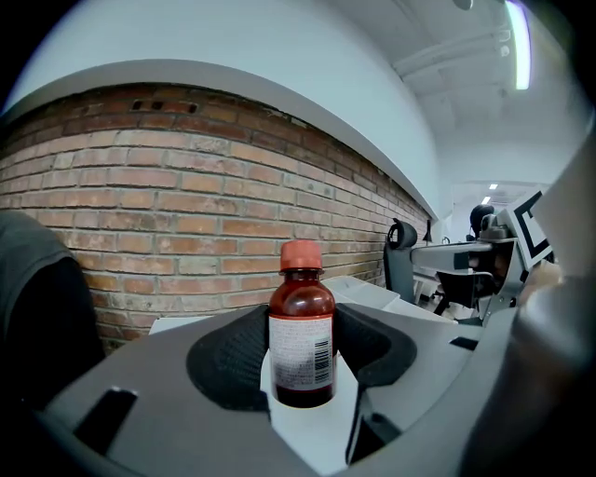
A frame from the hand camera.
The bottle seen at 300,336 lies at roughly 6.6 centimetres from the camera.
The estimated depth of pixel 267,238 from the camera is 43.6 centimetres.
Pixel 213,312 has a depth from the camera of 36.1 centimetres.
